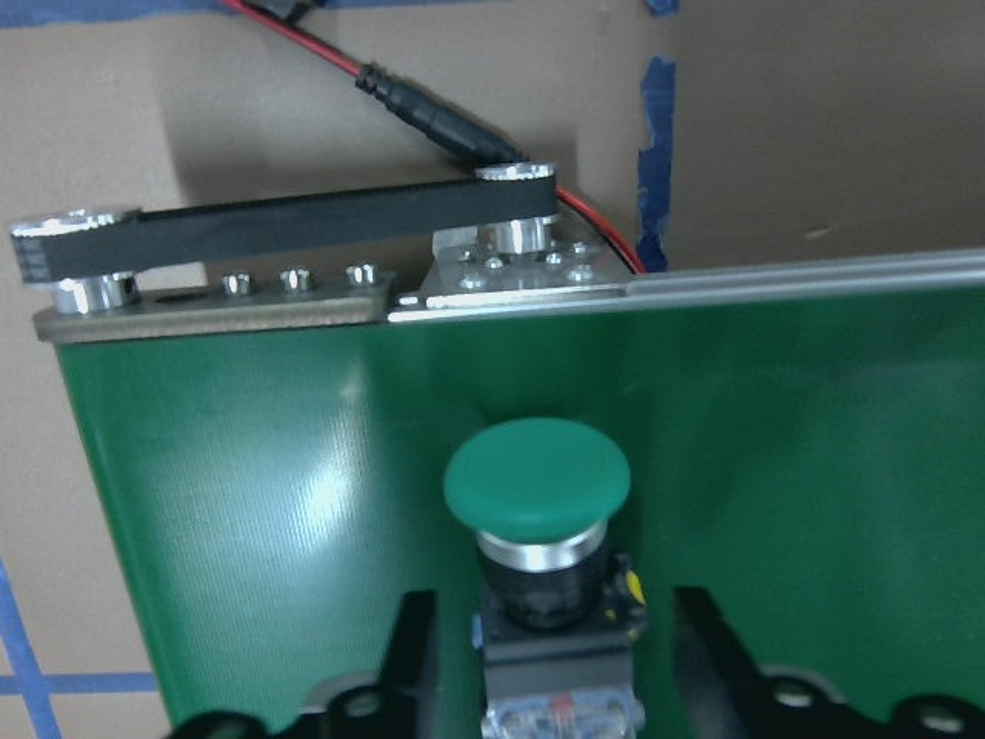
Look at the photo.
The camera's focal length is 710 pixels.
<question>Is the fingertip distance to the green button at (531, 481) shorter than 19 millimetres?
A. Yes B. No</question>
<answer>B</answer>
